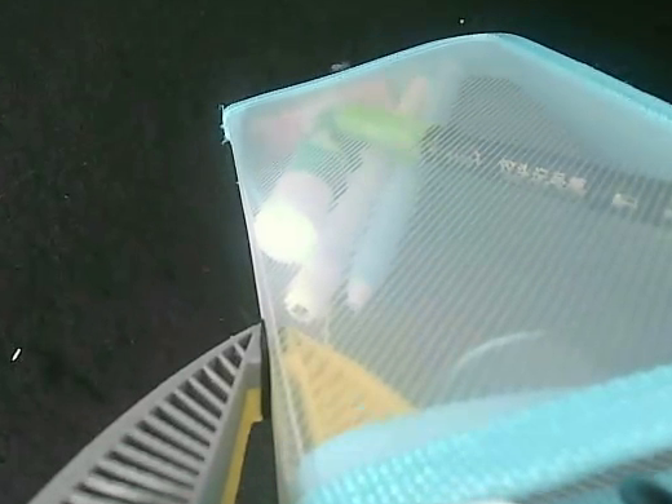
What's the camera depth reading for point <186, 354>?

approx. 0.304 meters

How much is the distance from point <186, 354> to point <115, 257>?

approx. 0.063 meters

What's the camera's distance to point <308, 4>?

approx. 0.280 meters

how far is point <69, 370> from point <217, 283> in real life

approx. 0.100 meters

